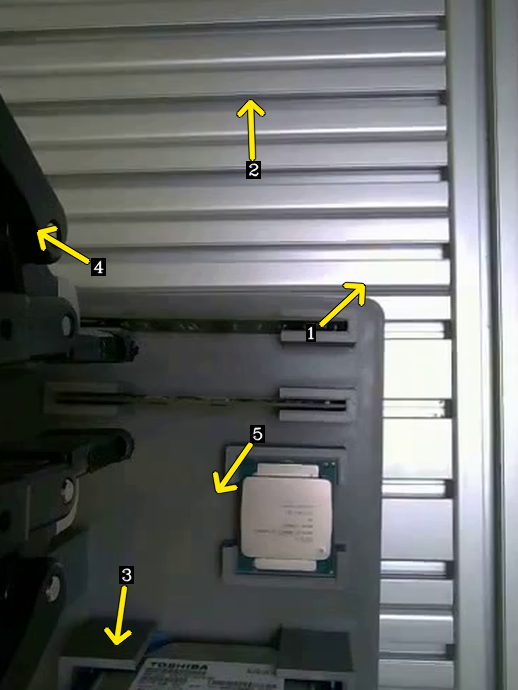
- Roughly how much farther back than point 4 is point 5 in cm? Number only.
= 16.8
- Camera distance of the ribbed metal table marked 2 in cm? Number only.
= 28.7
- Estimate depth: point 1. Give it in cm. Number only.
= 27.5
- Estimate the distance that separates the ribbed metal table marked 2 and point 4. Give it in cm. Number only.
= 22.3
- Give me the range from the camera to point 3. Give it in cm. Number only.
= 24.2
